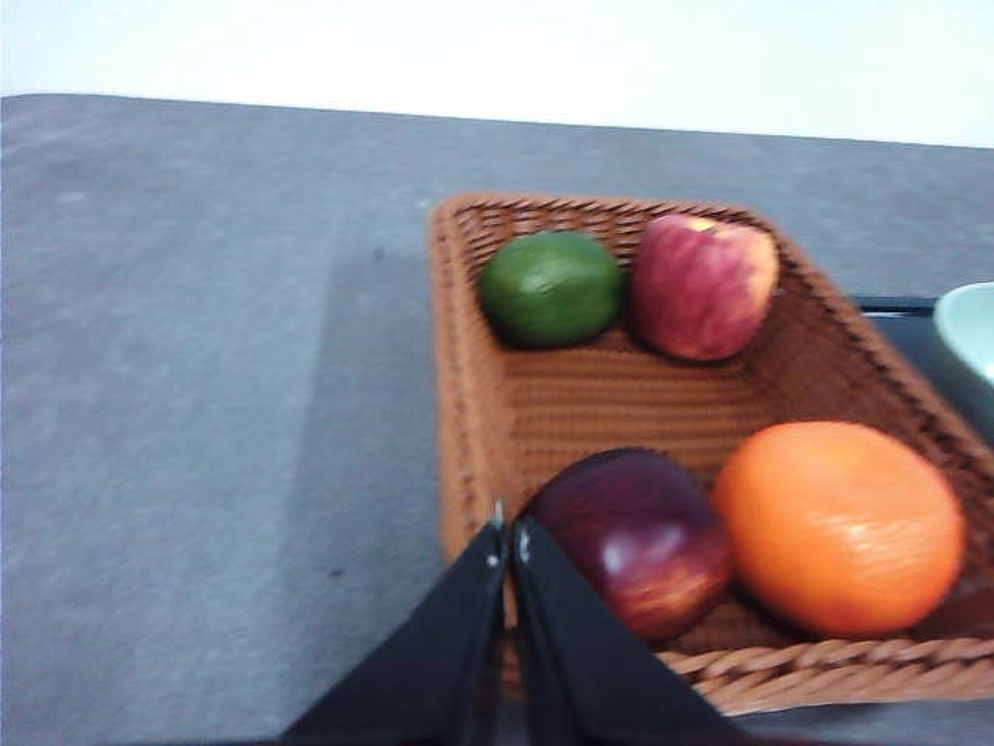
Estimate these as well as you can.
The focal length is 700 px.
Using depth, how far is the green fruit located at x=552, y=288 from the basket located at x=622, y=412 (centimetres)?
6.9 cm
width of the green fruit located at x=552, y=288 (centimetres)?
7.5 cm
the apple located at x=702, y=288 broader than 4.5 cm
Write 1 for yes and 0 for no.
1
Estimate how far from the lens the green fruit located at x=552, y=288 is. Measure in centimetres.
34.0 cm
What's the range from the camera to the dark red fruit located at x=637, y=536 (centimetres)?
20.5 cm
